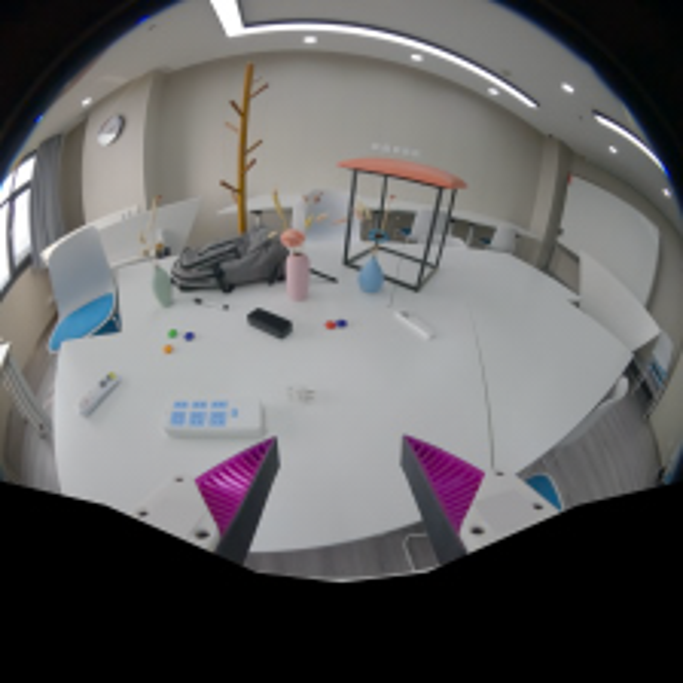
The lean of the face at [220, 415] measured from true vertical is 90°.
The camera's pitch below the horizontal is 39°.
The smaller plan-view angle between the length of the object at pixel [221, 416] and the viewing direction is 75°.
